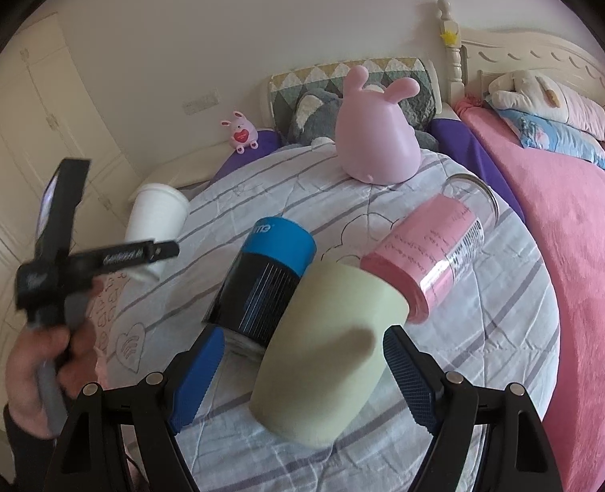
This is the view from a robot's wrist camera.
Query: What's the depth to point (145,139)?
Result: Roughly 1414 millimetres from the viewpoint.
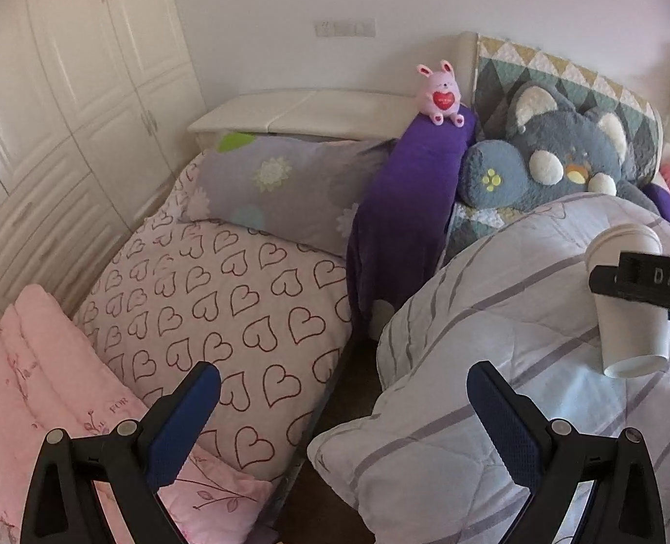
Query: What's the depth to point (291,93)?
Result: Roughly 1174 millimetres from the viewpoint.
